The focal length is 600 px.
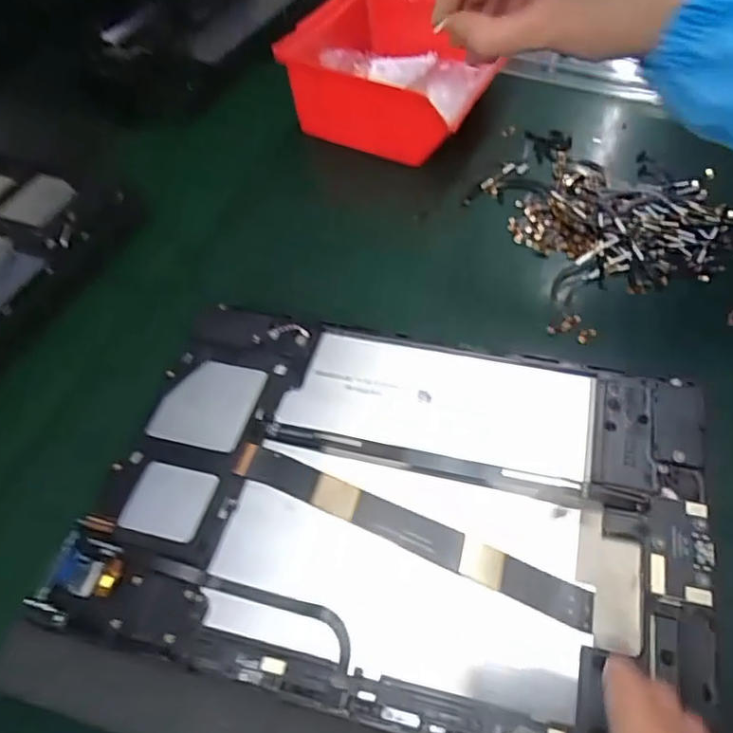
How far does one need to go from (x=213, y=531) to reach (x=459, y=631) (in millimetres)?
101

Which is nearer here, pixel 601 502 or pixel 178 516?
pixel 601 502

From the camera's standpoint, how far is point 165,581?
244mm

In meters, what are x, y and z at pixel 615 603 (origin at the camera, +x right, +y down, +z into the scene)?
(0.090, 0.083, 0.217)

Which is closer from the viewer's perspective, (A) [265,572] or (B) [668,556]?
(B) [668,556]

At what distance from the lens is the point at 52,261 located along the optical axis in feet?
1.18

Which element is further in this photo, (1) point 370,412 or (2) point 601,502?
(1) point 370,412

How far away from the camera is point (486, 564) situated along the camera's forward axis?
0.23 m

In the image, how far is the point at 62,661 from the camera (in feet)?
0.77

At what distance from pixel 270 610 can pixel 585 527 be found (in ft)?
0.39

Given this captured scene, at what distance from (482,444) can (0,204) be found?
34.8 centimetres

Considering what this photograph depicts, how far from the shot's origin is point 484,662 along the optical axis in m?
0.21

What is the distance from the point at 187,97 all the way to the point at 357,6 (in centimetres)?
14.4

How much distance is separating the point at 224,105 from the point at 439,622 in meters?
0.38

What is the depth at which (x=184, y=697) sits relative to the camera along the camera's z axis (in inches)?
8.78

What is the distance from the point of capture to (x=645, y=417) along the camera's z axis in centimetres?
24.8

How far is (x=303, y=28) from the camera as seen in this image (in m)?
0.39

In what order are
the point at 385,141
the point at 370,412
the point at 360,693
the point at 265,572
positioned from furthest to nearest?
the point at 385,141 → the point at 370,412 → the point at 265,572 → the point at 360,693

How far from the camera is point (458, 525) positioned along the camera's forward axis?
238mm

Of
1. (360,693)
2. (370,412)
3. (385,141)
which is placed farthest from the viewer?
(385,141)

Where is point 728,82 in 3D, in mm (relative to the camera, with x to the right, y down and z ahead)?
(150, -117, 219)

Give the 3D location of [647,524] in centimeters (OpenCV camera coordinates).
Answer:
(10.8, 5.9, 22.6)

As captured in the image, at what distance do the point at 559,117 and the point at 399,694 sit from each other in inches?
14.43
